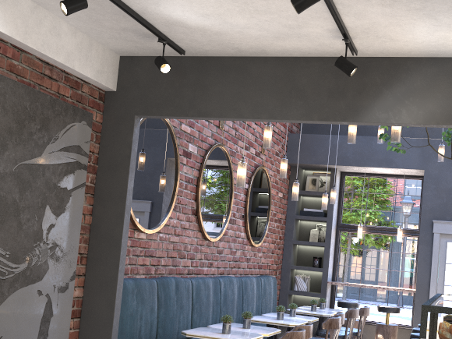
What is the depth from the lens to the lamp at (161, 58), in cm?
511.0
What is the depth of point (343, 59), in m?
4.669
